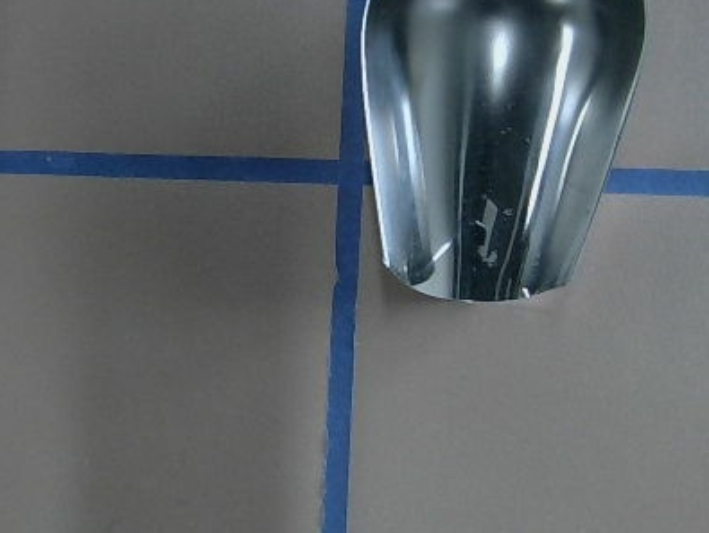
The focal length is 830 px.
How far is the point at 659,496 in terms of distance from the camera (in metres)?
0.337

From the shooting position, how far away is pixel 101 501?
0.344m

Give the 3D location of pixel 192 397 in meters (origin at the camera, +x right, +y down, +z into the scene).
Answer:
(-0.067, 0.054, 0.341)

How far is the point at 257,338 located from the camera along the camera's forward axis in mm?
340

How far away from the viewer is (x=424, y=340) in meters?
0.338

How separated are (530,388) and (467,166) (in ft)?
0.307

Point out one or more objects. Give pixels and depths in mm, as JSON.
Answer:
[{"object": "metal scoop", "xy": [503, 96], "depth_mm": 304}]

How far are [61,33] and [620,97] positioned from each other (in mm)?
223

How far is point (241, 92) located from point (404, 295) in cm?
10.6

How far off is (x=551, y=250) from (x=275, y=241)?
0.108 meters

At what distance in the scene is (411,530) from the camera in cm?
34.0

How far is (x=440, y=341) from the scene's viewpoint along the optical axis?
33.7 centimetres

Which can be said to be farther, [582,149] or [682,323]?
[682,323]

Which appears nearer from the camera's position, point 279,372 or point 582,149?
point 582,149

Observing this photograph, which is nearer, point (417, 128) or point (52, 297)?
point (417, 128)

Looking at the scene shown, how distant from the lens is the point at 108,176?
34.0 cm

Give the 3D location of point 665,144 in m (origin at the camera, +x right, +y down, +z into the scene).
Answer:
(0.120, -0.048, 0.333)

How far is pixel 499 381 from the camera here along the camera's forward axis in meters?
0.337
